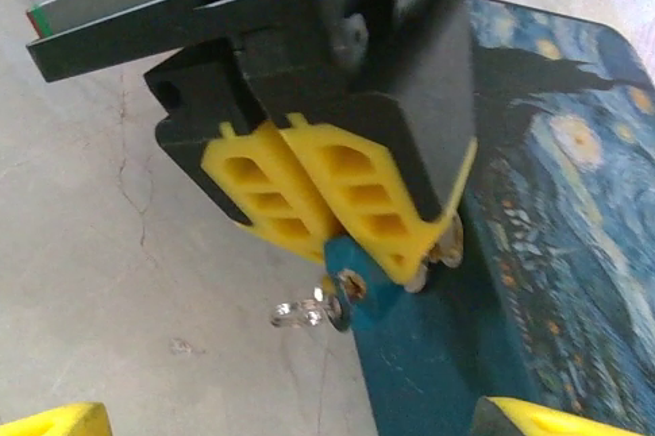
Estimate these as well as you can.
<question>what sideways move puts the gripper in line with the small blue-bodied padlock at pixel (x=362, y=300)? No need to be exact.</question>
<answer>Right: 2 centimeters</answer>
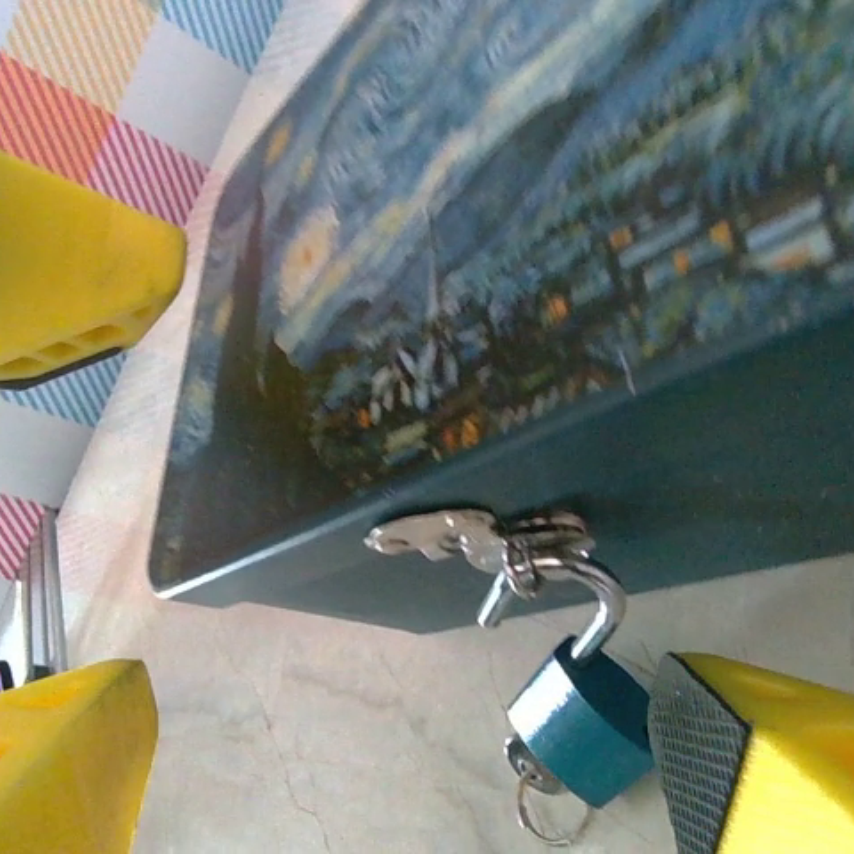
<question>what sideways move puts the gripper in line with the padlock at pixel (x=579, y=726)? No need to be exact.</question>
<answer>Right: 3 centimeters</answer>
